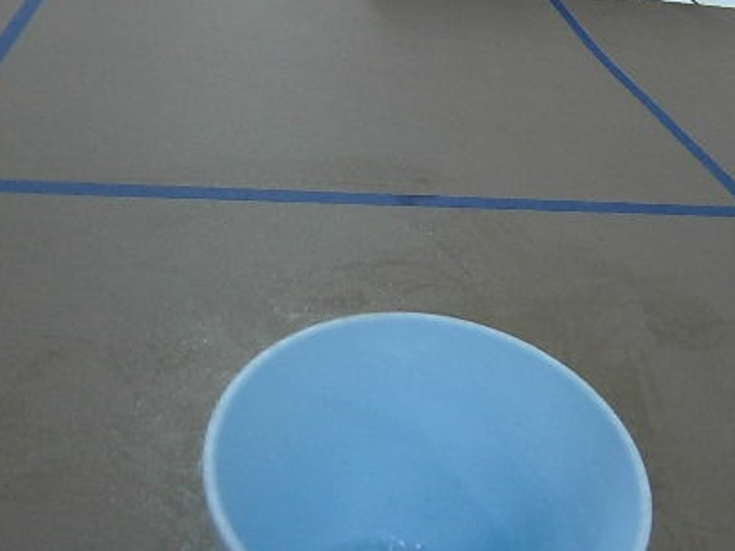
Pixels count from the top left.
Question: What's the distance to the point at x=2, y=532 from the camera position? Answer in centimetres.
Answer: 23.0 cm

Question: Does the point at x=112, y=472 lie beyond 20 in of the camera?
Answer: No

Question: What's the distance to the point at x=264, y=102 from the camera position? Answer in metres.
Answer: 0.467 m

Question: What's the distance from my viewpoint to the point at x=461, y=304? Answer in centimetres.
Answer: 33.2 cm

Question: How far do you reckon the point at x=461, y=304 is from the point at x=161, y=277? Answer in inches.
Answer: 4.6 in

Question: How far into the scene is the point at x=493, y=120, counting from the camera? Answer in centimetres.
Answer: 48.3 cm

